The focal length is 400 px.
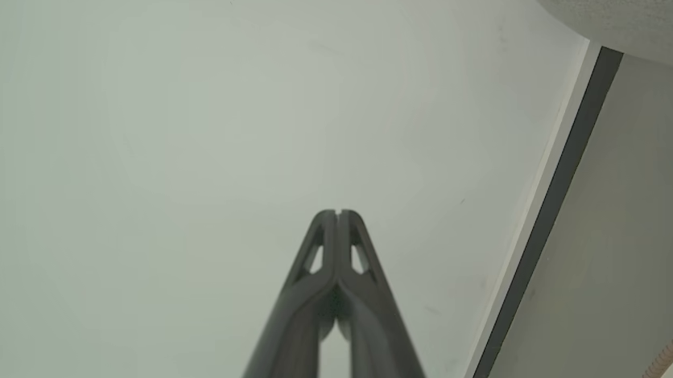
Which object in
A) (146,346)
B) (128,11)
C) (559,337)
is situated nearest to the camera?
(128,11)

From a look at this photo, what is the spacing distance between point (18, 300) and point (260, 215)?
53.4cm

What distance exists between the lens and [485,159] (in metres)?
0.69

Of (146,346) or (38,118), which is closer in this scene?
(38,118)

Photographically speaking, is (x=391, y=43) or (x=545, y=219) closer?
(x=391, y=43)

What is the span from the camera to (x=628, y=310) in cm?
57.7

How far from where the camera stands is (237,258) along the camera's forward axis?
2.472ft

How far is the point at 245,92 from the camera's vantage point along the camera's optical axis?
614mm

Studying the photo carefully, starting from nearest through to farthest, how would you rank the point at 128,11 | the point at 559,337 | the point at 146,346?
1. the point at 128,11
2. the point at 559,337
3. the point at 146,346

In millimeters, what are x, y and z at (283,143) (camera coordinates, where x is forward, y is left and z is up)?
(654, 92, 76)

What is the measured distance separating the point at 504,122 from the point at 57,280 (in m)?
0.89

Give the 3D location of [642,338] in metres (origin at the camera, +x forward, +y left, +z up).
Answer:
(0.547, -0.444, -0.218)

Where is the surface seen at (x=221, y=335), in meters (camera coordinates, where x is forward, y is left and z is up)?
(0.844, 0.255, -0.320)

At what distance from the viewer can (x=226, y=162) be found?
664 mm

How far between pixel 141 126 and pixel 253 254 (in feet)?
0.98

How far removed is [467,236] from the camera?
2.493ft

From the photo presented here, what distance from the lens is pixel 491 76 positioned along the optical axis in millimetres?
622

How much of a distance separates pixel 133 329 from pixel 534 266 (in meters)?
0.85

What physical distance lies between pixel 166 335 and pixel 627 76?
0.99 m

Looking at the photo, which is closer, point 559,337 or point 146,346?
point 559,337

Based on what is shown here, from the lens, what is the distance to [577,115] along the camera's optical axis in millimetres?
646

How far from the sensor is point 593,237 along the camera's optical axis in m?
0.66

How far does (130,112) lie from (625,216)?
794 mm
